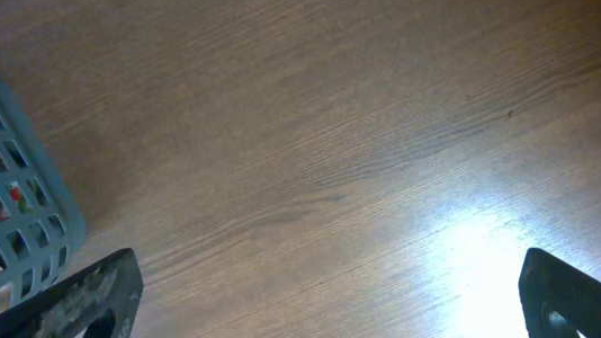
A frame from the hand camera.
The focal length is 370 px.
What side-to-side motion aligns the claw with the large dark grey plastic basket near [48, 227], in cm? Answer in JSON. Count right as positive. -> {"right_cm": -24.1}
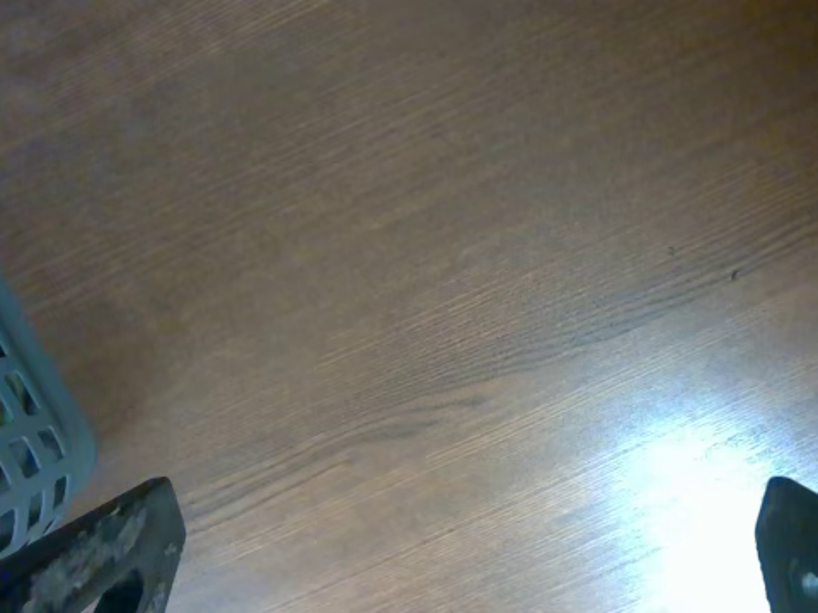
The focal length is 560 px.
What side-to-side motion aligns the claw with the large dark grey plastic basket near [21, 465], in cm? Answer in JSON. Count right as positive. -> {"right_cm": -23.8}
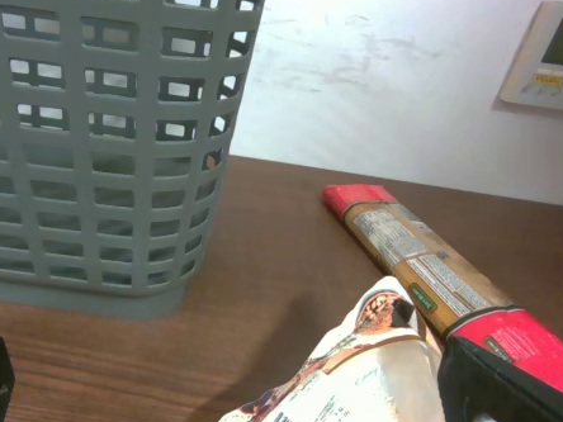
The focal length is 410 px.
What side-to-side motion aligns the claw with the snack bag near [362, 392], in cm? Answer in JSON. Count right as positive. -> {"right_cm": 7.0}
